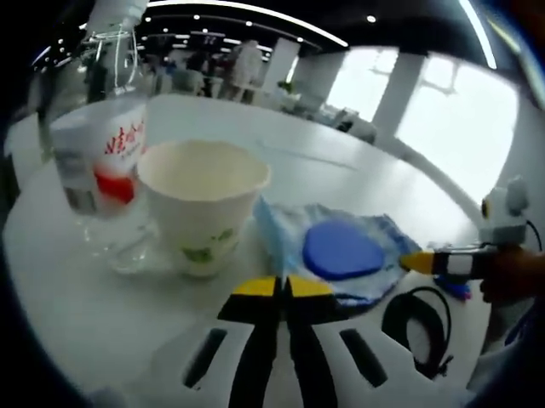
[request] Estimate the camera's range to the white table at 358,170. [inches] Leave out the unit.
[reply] 18.5
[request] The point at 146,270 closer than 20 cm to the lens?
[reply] yes
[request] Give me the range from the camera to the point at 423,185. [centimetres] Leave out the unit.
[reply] 78.9
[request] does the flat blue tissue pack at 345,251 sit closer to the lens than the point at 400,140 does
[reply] yes
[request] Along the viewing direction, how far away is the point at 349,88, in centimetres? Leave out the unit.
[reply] 324.9
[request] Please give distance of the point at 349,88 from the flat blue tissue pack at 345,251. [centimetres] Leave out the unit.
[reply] 426.7
